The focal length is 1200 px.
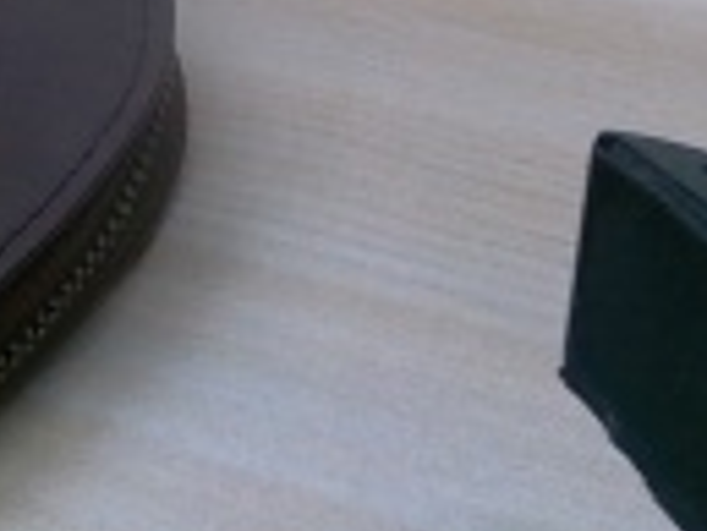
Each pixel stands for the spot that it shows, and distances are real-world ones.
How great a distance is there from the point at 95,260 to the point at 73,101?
0.069 ft

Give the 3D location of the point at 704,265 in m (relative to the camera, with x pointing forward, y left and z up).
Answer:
(0.088, -0.023, 0.000)

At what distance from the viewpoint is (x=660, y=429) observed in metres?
0.096

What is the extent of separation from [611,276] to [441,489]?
0.057 meters

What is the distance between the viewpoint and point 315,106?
0.177 m

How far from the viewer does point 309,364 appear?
6.22 inches

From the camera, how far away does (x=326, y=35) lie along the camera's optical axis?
0.601 feet

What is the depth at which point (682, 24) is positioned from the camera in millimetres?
181

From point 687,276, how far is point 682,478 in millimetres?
15

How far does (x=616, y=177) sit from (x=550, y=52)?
0.282 ft

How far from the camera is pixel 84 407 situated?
156 millimetres

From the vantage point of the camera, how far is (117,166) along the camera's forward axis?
5.67 inches

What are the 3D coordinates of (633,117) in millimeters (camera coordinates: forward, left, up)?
(174, -37, 21)

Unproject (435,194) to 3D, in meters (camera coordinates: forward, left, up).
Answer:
(0.169, -0.010, 0.010)

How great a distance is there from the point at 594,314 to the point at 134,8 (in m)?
0.074

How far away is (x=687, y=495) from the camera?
9.4 centimetres

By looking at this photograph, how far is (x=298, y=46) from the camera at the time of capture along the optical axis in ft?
0.599
